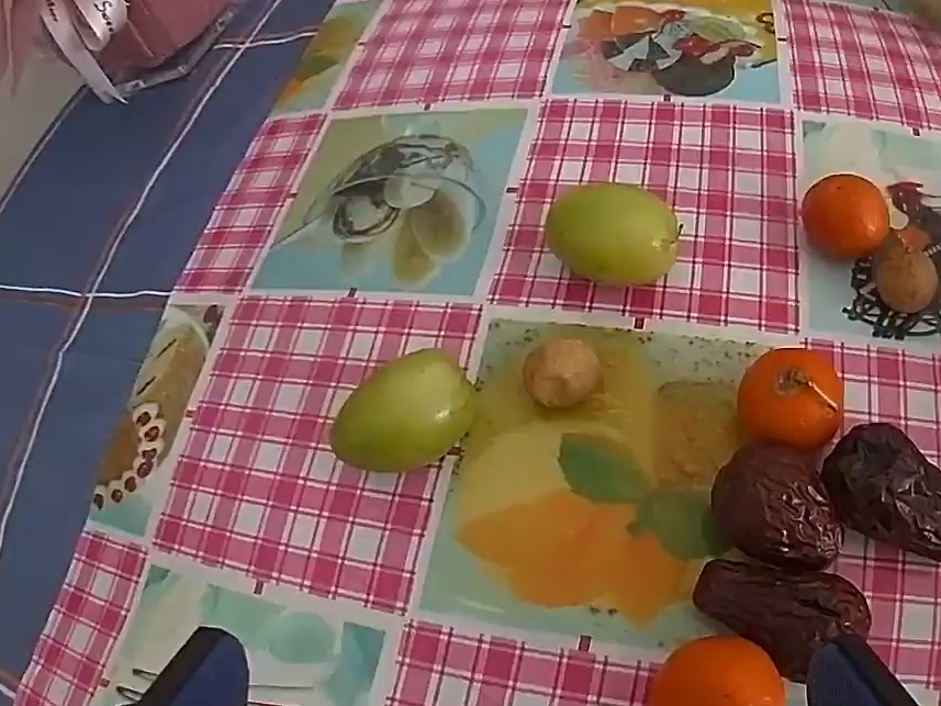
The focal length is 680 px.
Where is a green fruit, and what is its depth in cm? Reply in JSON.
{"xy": [617, 235], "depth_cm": 23.2}
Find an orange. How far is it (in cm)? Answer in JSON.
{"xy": [715, 691], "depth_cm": 16.7}
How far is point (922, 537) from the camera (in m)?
0.180
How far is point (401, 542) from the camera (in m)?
0.235
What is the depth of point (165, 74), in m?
0.401
